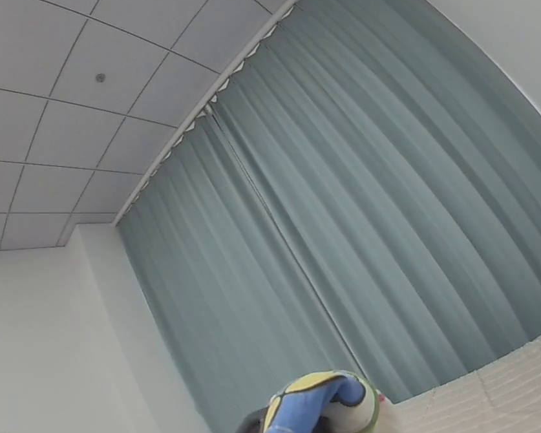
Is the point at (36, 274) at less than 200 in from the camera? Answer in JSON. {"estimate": true}
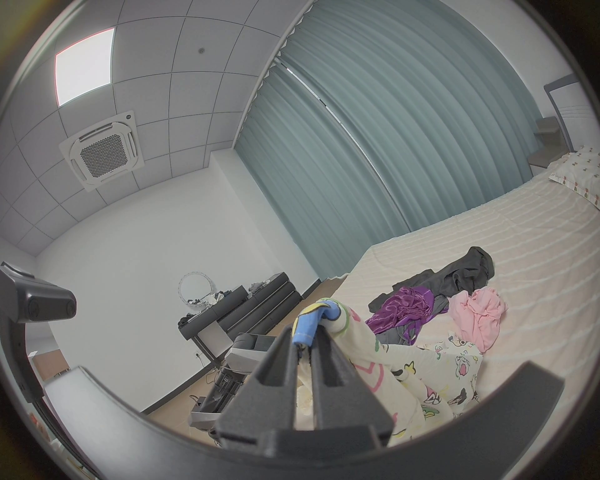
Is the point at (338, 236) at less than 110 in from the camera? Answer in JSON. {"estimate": true}
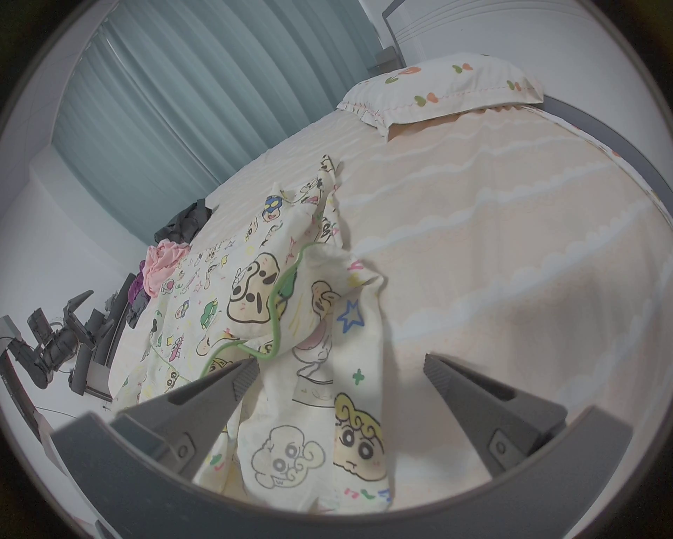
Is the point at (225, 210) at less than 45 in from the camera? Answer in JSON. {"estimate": true}
